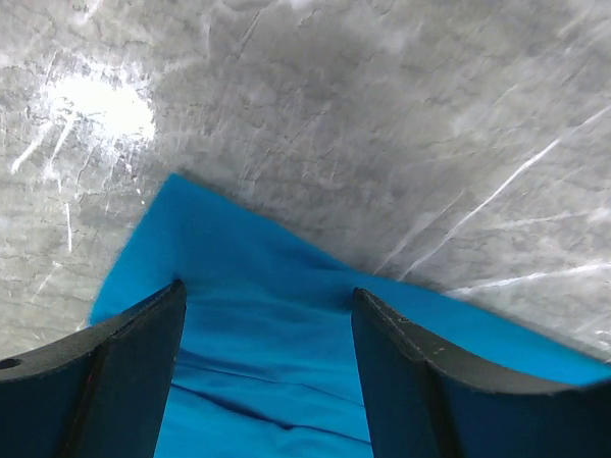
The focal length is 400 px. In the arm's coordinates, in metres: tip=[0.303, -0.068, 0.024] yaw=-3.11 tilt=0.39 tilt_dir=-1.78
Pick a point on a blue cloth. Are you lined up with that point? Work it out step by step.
Blue cloth: pixel (265, 412)
Going straight down, the gripper lands at: (265, 280)
Offset right in the image ≈ 0.000 m
Offset up in the image ≈ -0.077 m
Image right, in the arm's axes = (cos(yaw), sin(yaw)) = (cos(-3.11), sin(-3.11)) = (-1.000, -0.032)
Image up, in the arm's axes = (-sin(yaw), cos(yaw)) = (0.032, -1.000)
Move = offset right × image right + offset up × image up = 0.000 × (-1.000, -0.032) + (-0.077) × (0.032, -1.000) = (-0.002, 0.077) m
Goal = tip + move = (0.303, -0.068) + (-0.002, 0.077) = (0.301, 0.009) m
Length of the move = √((-0.002)² + 0.077²) = 0.077 m
Lined up (within 0.02 m)? 0.077 ≥ 0.02, so no
